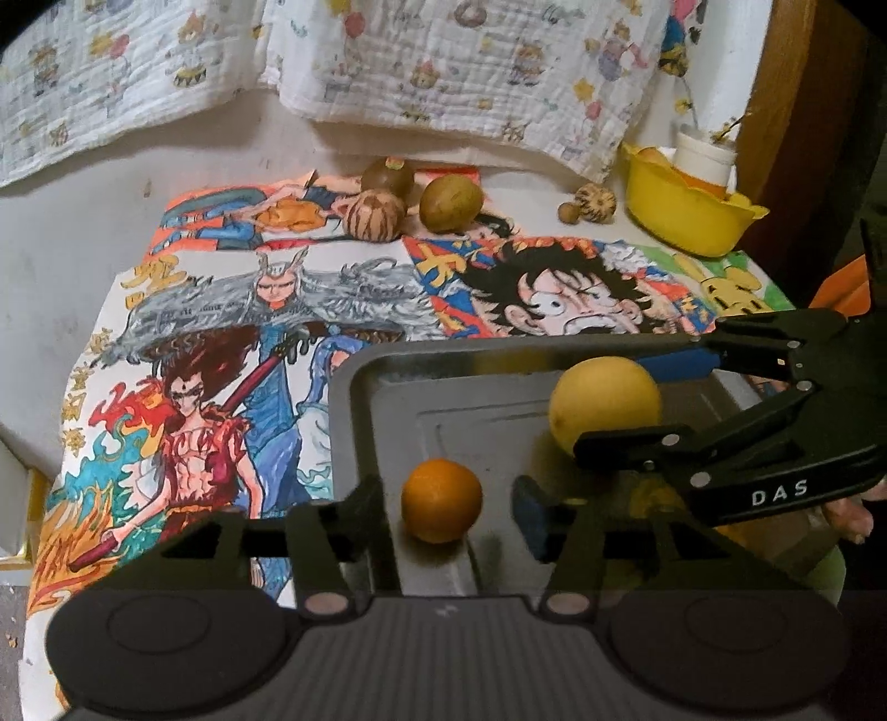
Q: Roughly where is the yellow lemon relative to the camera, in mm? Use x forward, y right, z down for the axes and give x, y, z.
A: (178, 72, 9)
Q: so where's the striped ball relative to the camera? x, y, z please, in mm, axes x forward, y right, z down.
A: (319, -61, -140)
